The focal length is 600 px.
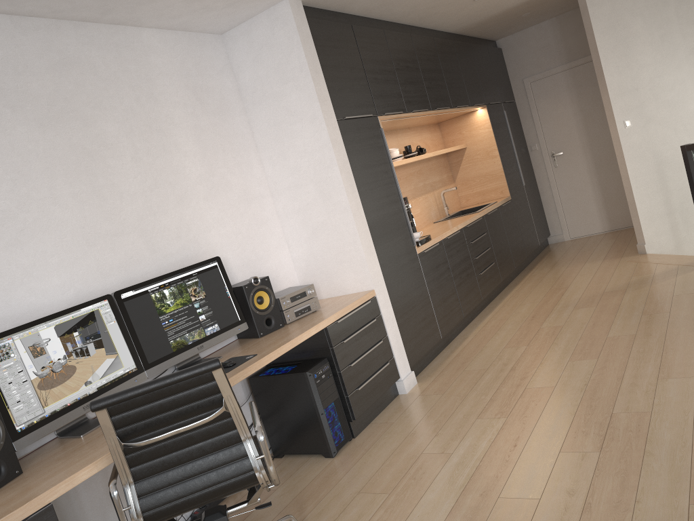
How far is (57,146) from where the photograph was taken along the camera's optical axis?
297 centimetres

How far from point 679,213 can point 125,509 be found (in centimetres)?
571

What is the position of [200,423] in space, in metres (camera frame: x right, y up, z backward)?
(-0.53, -0.59, -2.17)

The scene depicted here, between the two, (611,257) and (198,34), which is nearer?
(198,34)

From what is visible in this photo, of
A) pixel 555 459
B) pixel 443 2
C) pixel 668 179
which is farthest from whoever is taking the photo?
pixel 668 179

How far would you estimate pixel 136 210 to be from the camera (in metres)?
3.29

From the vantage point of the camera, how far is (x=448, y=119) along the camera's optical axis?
682 centimetres

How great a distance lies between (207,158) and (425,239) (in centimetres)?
189

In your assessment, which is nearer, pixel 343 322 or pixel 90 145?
pixel 90 145

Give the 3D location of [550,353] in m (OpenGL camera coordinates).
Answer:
(1.36, -0.62, -4.02)

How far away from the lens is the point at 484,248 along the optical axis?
582 cm

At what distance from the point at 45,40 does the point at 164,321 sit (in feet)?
5.04

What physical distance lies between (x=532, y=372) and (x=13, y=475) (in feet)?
9.44

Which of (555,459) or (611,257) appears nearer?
(555,459)

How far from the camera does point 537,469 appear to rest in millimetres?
2680

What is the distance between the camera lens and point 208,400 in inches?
87.2

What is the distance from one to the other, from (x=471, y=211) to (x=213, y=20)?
375cm

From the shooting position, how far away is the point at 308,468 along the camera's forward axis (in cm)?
339

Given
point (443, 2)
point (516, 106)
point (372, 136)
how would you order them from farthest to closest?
1. point (516, 106)
2. point (443, 2)
3. point (372, 136)

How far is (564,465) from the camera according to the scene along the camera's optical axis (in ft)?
8.70

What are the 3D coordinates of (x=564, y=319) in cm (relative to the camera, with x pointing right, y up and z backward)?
(168, -46, -464)

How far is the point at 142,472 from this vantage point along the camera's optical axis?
2.22 meters

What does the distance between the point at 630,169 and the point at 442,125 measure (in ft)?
7.00
